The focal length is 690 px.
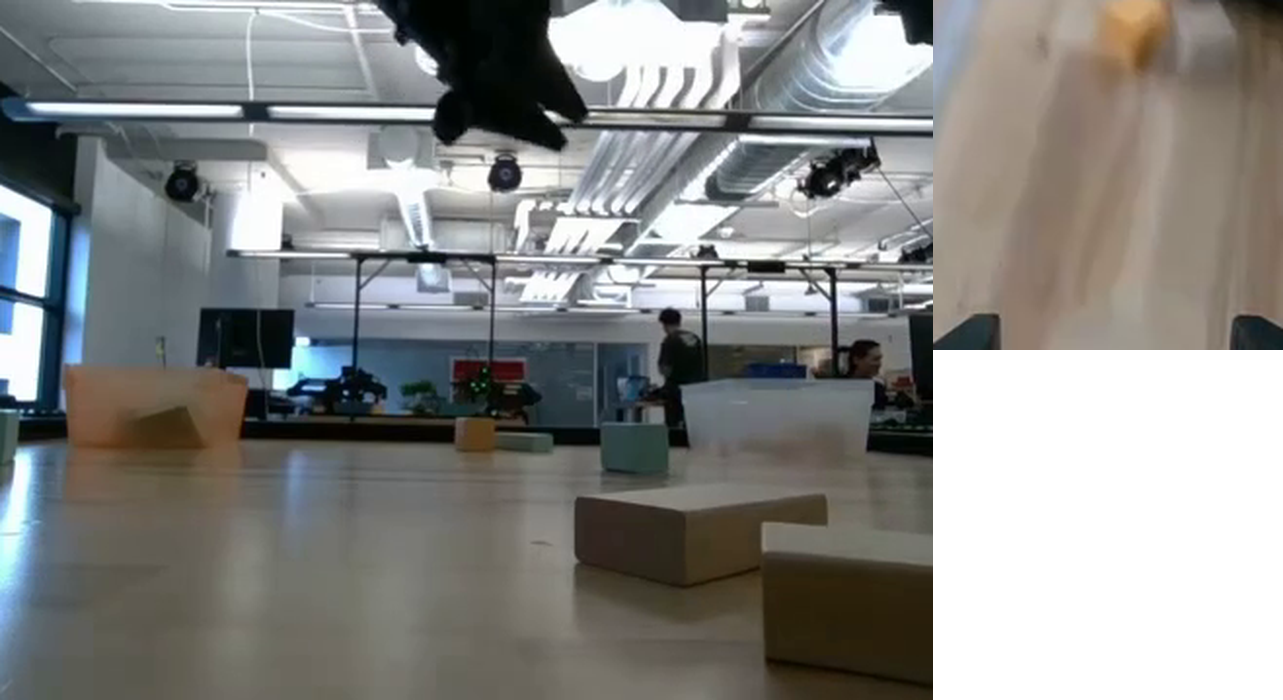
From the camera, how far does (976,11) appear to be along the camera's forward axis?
45.9cm

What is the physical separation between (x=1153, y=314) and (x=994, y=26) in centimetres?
21.7

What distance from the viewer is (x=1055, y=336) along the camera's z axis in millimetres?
345

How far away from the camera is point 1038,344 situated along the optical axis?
34.1 centimetres

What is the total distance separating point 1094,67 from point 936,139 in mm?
112

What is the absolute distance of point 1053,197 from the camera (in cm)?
38.9

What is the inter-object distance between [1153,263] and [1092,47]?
156 mm

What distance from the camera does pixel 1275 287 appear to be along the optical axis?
377mm

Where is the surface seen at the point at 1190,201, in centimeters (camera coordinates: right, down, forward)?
(4.6, 1.6, 40.0)

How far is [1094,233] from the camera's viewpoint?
38.0 cm

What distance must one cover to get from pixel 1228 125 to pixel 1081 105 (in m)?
0.091

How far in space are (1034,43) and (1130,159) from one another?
10.4 centimetres

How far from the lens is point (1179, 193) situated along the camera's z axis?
15.85 inches

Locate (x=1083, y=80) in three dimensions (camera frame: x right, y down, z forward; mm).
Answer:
(-16, -59, 439)

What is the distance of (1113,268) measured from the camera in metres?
0.370

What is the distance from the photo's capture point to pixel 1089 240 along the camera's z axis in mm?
378

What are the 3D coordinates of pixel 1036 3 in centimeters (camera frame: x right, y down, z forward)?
(-4.9, -11.4, 46.9)

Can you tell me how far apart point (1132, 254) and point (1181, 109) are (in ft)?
0.352
